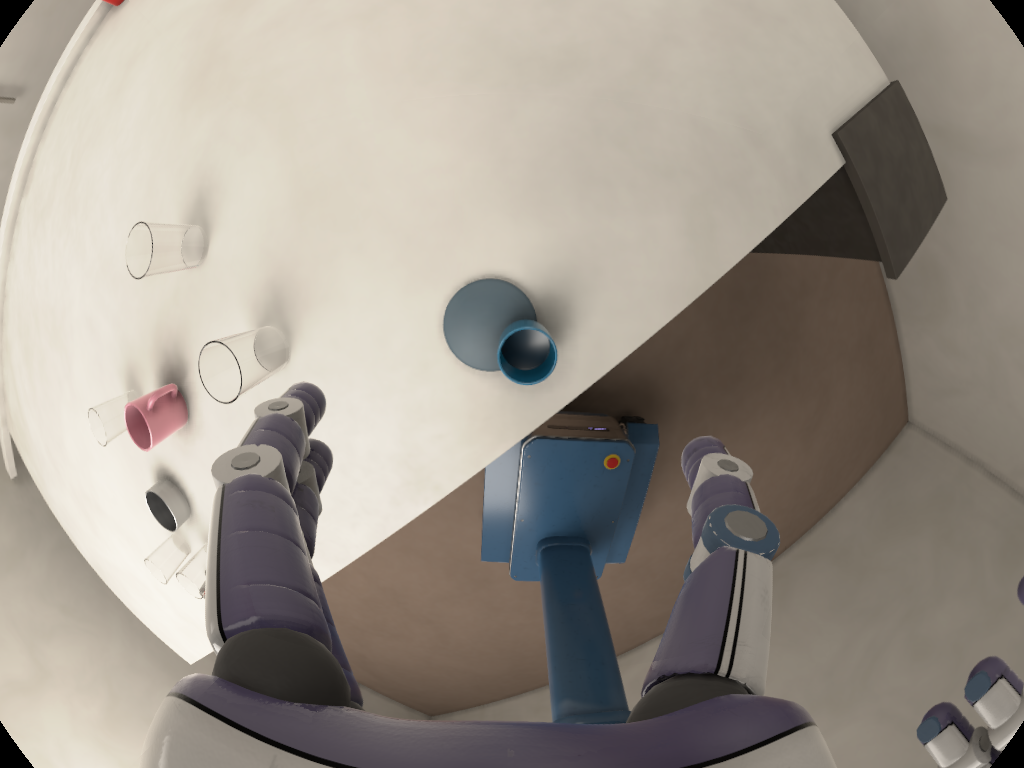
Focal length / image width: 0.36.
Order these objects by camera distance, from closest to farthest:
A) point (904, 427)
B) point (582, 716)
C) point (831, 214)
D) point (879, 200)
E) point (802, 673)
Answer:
point (879, 200), point (831, 214), point (582, 716), point (802, 673), point (904, 427)

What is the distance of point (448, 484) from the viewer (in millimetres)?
480

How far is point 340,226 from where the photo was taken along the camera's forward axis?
37.3 cm

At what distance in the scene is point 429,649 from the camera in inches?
66.82

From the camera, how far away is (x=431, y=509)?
4.445 ft

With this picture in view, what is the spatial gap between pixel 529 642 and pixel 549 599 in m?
1.175

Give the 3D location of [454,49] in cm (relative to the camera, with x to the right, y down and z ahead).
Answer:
(-6.7, -39.2, 30.4)

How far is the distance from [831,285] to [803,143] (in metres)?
1.160

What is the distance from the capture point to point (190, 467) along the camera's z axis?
0.483 metres

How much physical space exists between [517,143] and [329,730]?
44.2 centimetres

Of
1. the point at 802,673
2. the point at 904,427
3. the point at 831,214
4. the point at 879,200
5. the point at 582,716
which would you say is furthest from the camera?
the point at 904,427

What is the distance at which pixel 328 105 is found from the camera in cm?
32.1

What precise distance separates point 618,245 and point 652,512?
128.2cm

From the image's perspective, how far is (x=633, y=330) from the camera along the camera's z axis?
415mm

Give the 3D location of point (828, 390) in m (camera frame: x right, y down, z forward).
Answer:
(1.397, 0.029, 1.211)

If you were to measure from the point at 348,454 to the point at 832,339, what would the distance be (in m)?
1.737

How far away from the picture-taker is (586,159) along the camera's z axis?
0.353 metres

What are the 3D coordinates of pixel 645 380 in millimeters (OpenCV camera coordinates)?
(451, -12, 1193)

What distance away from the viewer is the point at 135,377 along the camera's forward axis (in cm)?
42.7

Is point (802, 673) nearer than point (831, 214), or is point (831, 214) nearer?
point (831, 214)

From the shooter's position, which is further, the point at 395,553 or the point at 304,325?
the point at 395,553

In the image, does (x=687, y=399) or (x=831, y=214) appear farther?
(x=687, y=399)

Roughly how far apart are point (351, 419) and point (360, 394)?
39mm
